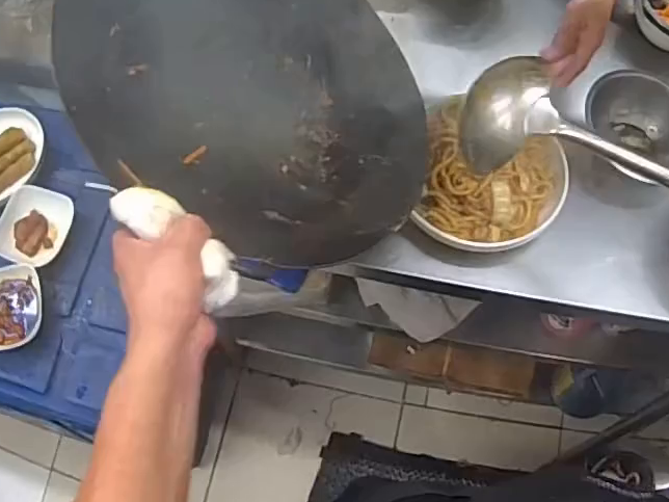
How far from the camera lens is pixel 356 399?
1562 mm

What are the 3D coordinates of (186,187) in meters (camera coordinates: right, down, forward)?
(-0.159, -0.066, 0.671)

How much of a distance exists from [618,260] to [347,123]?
38.9cm

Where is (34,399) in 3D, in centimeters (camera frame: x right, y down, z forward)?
(-55.9, 28.6, 107.5)

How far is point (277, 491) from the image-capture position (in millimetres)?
1458

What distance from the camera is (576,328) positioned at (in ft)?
3.42

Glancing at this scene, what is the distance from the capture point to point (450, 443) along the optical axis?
4.936 feet

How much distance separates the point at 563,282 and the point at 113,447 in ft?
1.95

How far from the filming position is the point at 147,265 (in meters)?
0.43

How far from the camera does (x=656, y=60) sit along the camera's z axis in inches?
36.21

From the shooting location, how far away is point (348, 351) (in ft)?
4.64

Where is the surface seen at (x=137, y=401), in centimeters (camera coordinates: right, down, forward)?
(-12.8, 9.9, 39.4)

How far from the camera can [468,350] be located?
1.09 metres

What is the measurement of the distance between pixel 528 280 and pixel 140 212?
1.686ft

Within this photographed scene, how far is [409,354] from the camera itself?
114.0 cm
